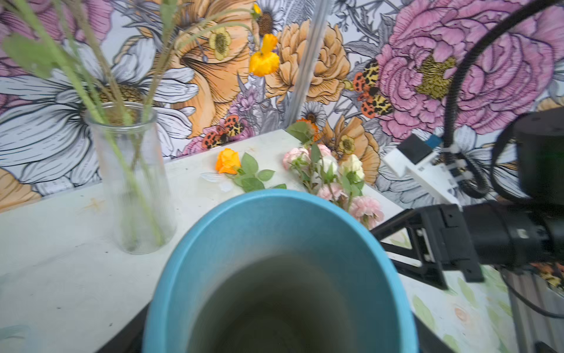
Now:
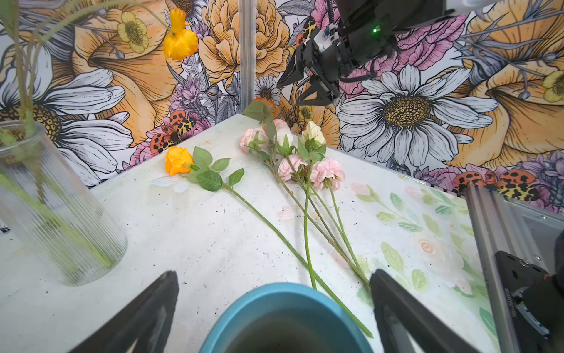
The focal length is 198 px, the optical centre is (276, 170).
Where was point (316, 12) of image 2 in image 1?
[381, 56]
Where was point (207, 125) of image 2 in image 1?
[252, 133]
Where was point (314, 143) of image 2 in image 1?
[354, 176]
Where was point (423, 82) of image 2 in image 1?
[478, 145]
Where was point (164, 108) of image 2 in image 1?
[223, 110]
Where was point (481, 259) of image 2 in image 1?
[519, 345]
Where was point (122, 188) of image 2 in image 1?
[175, 174]
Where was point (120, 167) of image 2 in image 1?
[174, 153]
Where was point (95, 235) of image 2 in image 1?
[158, 213]
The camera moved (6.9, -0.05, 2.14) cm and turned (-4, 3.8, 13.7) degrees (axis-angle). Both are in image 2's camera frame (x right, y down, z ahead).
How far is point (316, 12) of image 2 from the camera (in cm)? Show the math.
Same point in image 1: (381, 56)
Lens distortion: small, but non-square pixels can throw off triangulation
Estimated depth ≈ 52.9 cm
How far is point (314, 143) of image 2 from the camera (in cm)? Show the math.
Same point in image 1: (354, 176)
Lens distortion: small
With the camera's turn undone = (354, 176) rotated by (4, -3.8, -13.7) degrees = (337, 146)
Disparity in x = 337 − 314 = 23 px
Pixels from centre = 337 − 276 = 61 px
Depth = (focal length × move right − pixels from centre × move ahead) / disparity = (198 × 6.9 − 61 × 2.14) / 23 = (1366.2 − 130.54) / 23 = 1235.66 / 23 = 53.7 cm
